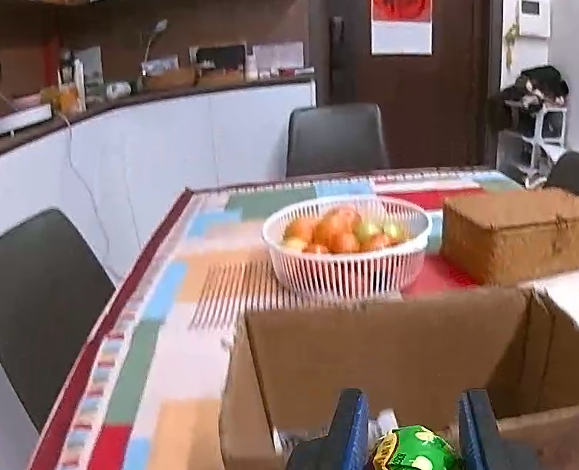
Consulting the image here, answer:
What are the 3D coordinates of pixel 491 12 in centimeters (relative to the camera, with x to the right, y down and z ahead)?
(97.6, -120.5, 211.9)

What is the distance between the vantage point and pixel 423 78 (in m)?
2.41

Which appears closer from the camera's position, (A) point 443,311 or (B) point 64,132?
(A) point 443,311

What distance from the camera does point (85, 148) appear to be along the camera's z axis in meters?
1.65

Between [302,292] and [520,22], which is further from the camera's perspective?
[520,22]

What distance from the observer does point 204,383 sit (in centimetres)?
50.4

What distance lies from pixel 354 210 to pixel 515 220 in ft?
0.96

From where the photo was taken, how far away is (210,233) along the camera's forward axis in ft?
3.14

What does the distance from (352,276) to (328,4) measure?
208.6 centimetres

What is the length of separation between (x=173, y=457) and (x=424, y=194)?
33.25 inches

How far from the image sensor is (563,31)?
196.0 cm

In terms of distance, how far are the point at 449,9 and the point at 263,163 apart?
1328mm

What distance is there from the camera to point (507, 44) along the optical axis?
2.15 meters

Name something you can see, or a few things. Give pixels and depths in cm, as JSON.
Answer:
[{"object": "cardboard box", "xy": [419, 376], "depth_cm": 35.7}]

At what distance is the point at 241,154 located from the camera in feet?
6.80

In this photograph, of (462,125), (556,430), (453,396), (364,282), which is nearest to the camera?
(556,430)

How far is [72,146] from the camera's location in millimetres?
1541

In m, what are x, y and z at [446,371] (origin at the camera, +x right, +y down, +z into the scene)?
(0.125, 0.111, 0.354)
